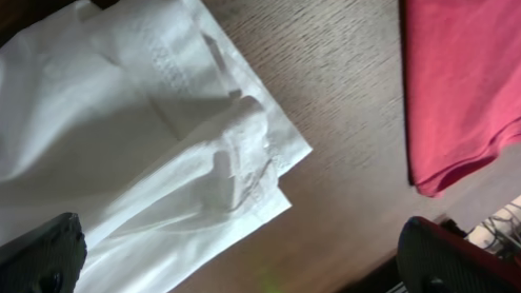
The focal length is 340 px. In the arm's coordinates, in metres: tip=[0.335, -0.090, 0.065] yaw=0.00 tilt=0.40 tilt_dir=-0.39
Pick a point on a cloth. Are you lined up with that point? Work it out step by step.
Cloth: at (116, 123)
Where the gripper would land: (200, 143)
Gap right in the image ≈ -0.029 m
Gap up in the image ≈ 0.002 m
Image right, in the arm's axes = (cos(yaw), sin(yaw)) = (cos(0.00), sin(0.00)) = (1.000, 0.000)
Image up, in the arm's axes = (-sin(yaw), cos(yaw)) = (0.000, 1.000)
Move = gap right · image right + gap up · image up = -0.029 · (1.000, 0.000) + 0.002 · (0.000, 1.000) = (-0.029, 0.002) m
Goal = tip + move = (0.335, -0.090) + (-0.029, 0.002) = (0.306, -0.088) m
Length of the move = √((-0.029)² + 0.002²) = 0.029 m
Lined up (within 0.02 m)? 0.029 ≥ 0.02, so no
